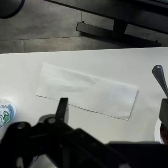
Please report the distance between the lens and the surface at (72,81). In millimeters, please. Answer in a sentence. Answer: The depth is 408mm.
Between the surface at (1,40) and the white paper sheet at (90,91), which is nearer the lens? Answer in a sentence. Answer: The white paper sheet at (90,91) is in front.
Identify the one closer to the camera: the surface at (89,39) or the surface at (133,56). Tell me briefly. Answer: Closer: the surface at (133,56)
